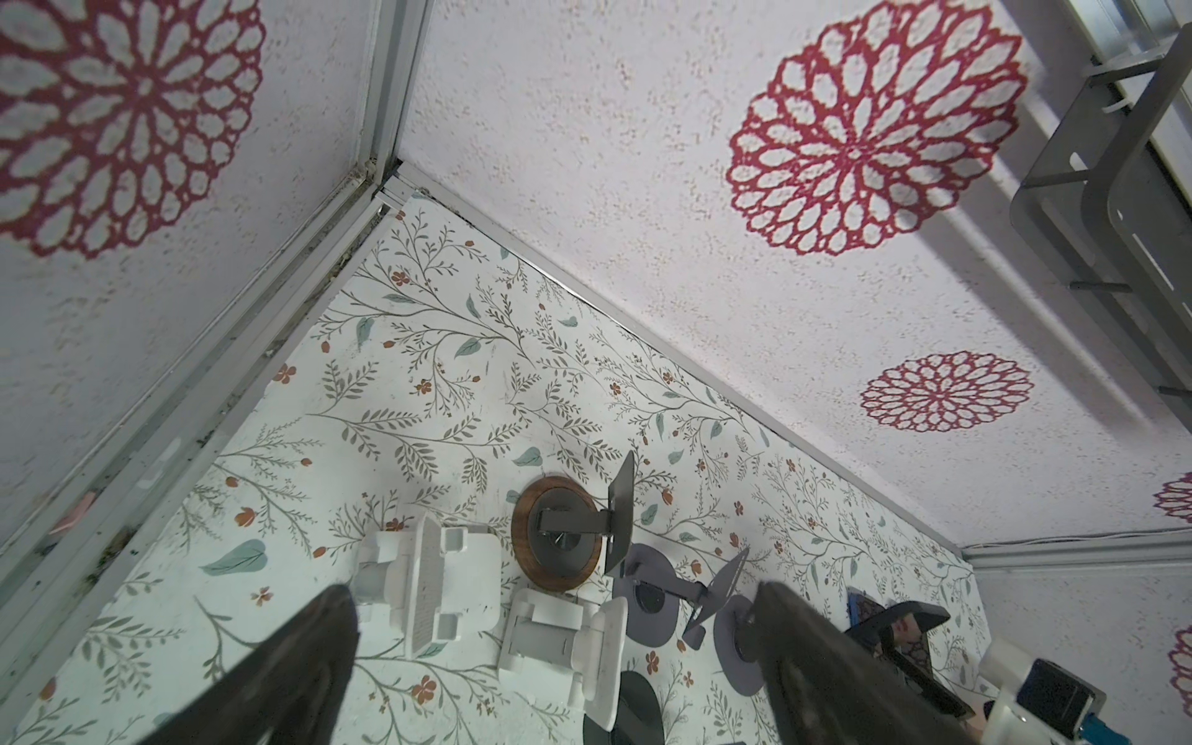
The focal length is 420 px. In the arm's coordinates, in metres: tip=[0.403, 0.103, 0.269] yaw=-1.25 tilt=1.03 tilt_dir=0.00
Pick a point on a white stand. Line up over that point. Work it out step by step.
White stand: at (565, 640)
Spot straight below the gripper: (420, 607)
Gap right in the picture ≈ 0.108 m
Gap up in the picture ≈ -0.020 m
Picture right, in the arm's axes = (cos(yaw), sin(yaw)) = (cos(-1.25), sin(-1.25)) = (0.315, -0.949)
Picture up, in the arm's axes = (-sin(yaw), cos(yaw)) = (0.949, 0.315)
Move = gap right × picture right + gap up × picture up = 0.108 × (0.315, -0.949) + (-0.020) × (0.949, 0.315) = (0.015, -0.109) m
Target = tip + move = (0.403, 0.103) + (0.015, -0.109) = (0.418, -0.006) m
Length of the move = √(0.015² + (-0.109)²) = 0.110 m
Lined up before moving (within 0.02 m)? 0.110 ≥ 0.02, so no
